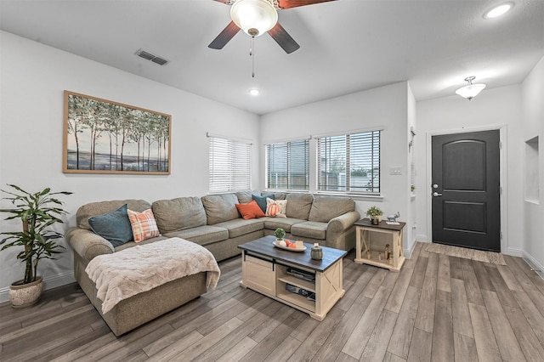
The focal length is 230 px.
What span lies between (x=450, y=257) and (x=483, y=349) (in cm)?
232

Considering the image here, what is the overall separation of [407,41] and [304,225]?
271cm

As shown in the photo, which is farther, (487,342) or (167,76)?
(167,76)

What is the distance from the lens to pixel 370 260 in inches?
132

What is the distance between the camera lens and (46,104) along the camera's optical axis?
102 inches

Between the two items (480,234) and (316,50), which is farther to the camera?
(480,234)

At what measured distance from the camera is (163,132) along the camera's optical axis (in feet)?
12.0

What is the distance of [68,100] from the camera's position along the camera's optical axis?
8.94ft

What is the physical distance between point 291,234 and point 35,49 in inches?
156

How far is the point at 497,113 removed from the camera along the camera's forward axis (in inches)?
150

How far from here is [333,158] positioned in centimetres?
442

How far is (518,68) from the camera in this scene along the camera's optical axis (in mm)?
3129

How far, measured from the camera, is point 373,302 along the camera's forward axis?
2.35 metres

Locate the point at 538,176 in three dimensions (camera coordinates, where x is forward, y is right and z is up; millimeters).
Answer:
(3350, 3908, 69)

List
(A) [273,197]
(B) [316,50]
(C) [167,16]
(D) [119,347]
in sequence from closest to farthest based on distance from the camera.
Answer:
1. (D) [119,347]
2. (C) [167,16]
3. (B) [316,50]
4. (A) [273,197]

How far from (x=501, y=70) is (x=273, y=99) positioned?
3402mm

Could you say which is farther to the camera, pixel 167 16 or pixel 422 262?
pixel 422 262

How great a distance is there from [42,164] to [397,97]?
15.8ft

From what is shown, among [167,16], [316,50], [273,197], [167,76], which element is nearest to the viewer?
[167,16]

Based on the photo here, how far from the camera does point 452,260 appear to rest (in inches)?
137

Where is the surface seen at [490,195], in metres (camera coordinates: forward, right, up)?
(3.88, 3.72, -0.24)

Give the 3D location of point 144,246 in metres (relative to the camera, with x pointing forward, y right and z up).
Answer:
(2.40, -1.34, -0.68)

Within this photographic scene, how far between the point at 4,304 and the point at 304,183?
14.4ft
